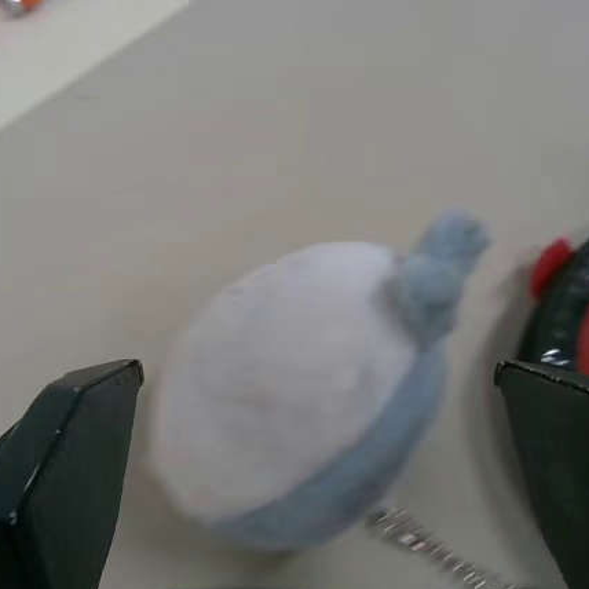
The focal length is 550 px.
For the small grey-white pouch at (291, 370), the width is 6.5 centimetres.
